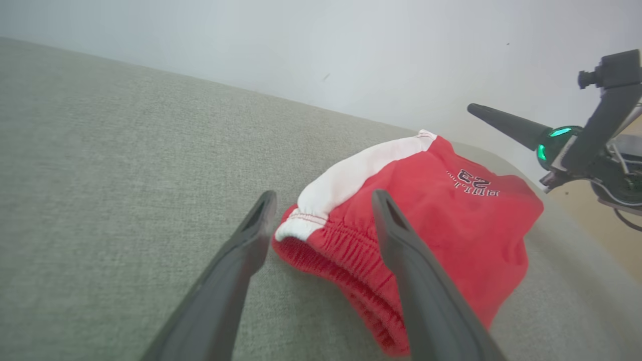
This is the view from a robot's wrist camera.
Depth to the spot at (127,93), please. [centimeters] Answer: 19.5 centimeters.
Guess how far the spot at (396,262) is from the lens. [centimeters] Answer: 8.1 centimeters.
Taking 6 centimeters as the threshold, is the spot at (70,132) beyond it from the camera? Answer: Yes.
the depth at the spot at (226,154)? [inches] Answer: 7.3 inches.
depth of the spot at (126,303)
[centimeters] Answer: 9.9 centimeters.
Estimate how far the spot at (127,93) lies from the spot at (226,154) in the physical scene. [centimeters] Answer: 10.4 centimeters.
